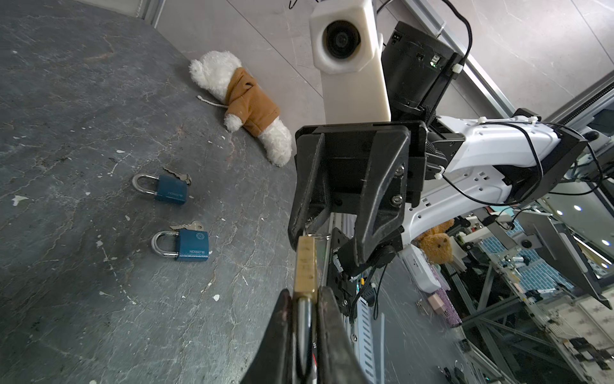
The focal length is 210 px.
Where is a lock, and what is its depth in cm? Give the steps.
Position in the image: (171, 192)
Endpoints: (157, 199), (162, 174)
Span in pixels = sqrt((162 - 157)^2 + (199 - 174)^2) = 25 px
Real span ≈ 3.4 cm
Distance = focal length * real span / span in pixels = 210 * 3.4 / 25 = 28.6 cm
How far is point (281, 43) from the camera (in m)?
0.61
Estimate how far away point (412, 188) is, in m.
0.16
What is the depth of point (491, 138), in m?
0.28
